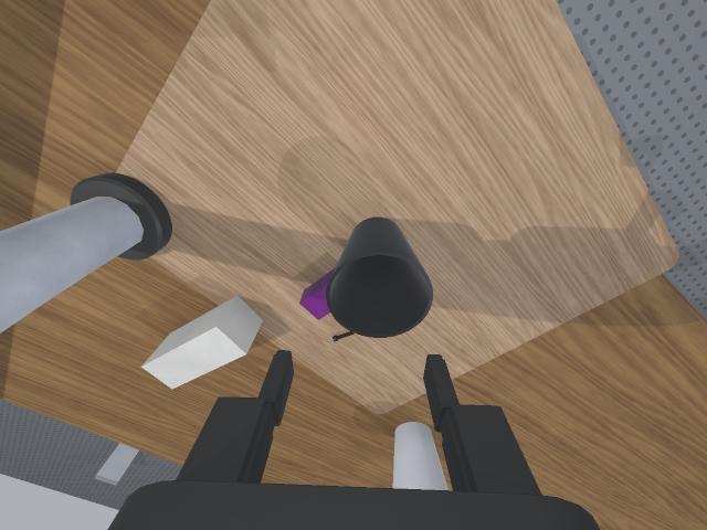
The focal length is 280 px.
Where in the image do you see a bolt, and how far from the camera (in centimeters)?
(341, 336), 36.8 centimeters

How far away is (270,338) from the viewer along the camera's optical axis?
15.14 inches

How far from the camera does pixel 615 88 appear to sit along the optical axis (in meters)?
0.956

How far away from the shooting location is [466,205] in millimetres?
279

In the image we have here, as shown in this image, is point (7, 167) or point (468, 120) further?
point (7, 167)

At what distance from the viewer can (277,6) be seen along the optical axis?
0.693ft

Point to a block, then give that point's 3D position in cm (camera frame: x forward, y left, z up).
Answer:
[317, 297], at (31.1, 4.0, -3.6)

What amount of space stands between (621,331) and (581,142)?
253 millimetres

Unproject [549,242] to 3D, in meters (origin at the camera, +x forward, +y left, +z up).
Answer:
(0.293, -0.204, 0.024)

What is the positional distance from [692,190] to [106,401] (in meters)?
1.928

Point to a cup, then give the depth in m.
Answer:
[379,283], 0.288 m

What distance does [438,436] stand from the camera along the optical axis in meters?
0.483

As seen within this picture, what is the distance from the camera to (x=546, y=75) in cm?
22.3

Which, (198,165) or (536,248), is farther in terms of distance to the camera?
(536,248)

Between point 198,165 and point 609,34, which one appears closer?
point 198,165

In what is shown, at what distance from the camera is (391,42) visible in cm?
21.8

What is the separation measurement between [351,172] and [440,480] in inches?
16.70

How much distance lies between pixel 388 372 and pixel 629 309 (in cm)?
30.2

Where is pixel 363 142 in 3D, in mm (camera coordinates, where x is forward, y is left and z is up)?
(255, -9, 110)

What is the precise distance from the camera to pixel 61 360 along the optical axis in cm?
43.5
